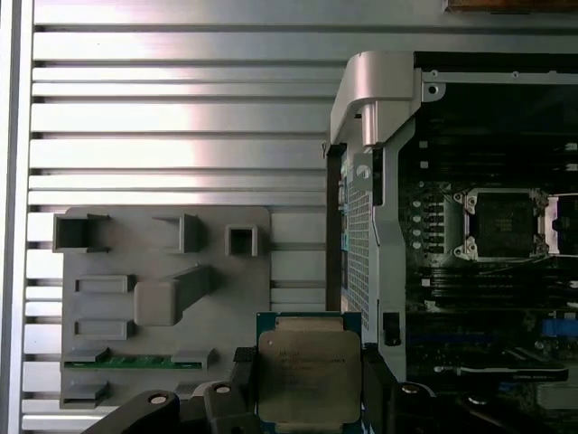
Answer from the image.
[request] How far would I have to move to get from the narrow green strip board at (135, 360) to the cpu at (309, 378) in a straight line?
A) 56 centimeters
B) 28 centimeters
[reply] B)
[request] Estimate the camera's range to the narrow green strip board at (135, 360).
A) 36 centimeters
B) 25 centimeters
C) 73 centimeters
D) 51 centimeters
[reply] A)
[request] Depth-wise, which is further back, the spot at pixel (531, 132) or the cpu at (309, 378)?
A) the cpu at (309, 378)
B) the spot at pixel (531, 132)
[reply] B)
[request] Would you say the spot at pixel (301, 218) lies more than 50 centimeters from where the camera is?
A) No
B) Yes
[reply] A)
[request] Estimate depth: the spot at pixel (406, 232).
A) 36 centimeters
B) 11 centimeters
C) 20 centimeters
D) 67 centimeters
[reply] A)
